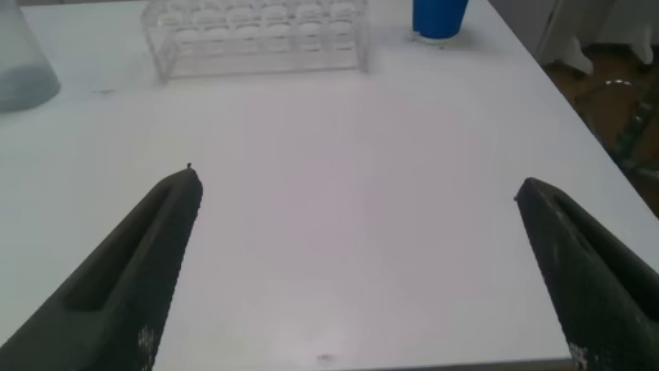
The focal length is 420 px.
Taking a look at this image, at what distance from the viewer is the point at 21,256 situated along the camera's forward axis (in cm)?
31.4

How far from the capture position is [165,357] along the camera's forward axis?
258 mm

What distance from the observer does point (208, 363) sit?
254 millimetres

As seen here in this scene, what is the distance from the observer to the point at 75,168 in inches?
14.95

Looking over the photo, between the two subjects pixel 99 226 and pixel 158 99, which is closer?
pixel 99 226

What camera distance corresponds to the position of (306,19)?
459mm

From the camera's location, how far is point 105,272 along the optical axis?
84 millimetres

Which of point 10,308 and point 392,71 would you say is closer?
point 10,308

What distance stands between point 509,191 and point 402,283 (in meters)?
0.130

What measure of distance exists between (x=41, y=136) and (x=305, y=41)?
288 millimetres

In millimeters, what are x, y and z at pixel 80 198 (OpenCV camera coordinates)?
(-214, 11, 354)

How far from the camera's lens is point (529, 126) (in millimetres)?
407

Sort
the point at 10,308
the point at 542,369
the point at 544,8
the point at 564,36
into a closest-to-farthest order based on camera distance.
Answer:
1. the point at 542,369
2. the point at 10,308
3. the point at 544,8
4. the point at 564,36

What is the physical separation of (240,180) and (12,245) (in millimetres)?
186

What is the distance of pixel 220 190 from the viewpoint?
35.6cm

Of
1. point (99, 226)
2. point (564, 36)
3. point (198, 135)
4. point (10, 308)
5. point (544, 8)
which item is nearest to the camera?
point (10, 308)

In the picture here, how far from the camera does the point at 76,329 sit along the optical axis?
0.233 feet

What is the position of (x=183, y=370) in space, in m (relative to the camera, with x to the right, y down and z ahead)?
(-0.091, 0.115, 0.252)

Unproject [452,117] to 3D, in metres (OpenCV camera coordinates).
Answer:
(0.122, -0.067, 0.419)

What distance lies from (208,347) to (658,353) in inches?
9.70

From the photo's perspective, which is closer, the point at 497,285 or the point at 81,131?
the point at 497,285

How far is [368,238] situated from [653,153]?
1528 millimetres

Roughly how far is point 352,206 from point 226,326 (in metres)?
0.136
